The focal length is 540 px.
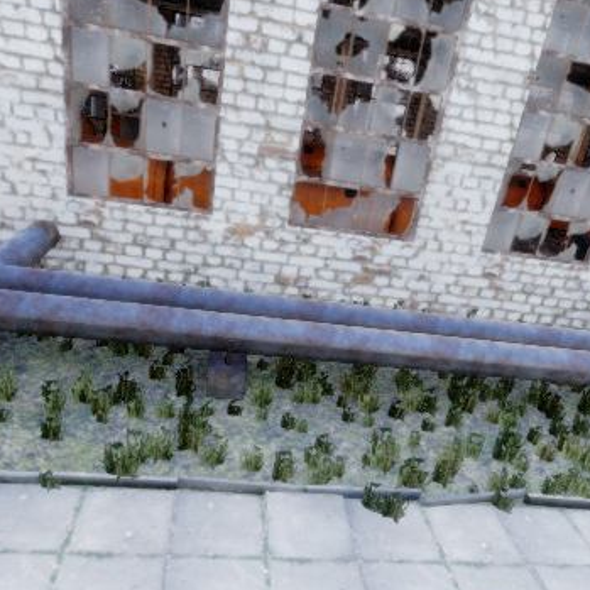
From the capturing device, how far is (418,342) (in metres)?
8.31

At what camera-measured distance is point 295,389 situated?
8.84m

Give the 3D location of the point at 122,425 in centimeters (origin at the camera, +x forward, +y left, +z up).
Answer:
(721, 233, -180)

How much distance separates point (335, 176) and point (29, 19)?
778cm

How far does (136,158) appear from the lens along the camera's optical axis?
1429cm

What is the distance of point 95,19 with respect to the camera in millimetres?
27549

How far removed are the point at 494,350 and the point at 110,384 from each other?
584 centimetres

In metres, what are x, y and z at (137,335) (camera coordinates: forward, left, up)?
(7.72, 2.22, -0.63)

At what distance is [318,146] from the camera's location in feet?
83.8

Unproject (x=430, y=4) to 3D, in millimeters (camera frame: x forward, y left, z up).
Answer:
(27833, -6540, 13667)

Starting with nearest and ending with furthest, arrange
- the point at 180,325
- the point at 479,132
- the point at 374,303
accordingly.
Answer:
the point at 180,325 → the point at 479,132 → the point at 374,303

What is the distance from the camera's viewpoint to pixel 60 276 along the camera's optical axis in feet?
28.1

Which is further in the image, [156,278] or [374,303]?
[374,303]

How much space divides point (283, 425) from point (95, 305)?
3.14m

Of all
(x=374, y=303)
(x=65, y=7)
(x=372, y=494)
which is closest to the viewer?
(x=372, y=494)

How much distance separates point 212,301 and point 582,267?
9244mm

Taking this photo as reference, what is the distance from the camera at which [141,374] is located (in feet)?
28.2

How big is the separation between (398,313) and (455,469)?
3032 mm

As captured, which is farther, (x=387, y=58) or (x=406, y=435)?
(x=387, y=58)

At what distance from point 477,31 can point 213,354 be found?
8.07m

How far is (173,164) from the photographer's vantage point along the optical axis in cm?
1440

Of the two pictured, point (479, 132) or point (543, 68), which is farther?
point (543, 68)

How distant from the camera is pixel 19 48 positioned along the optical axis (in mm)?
10470
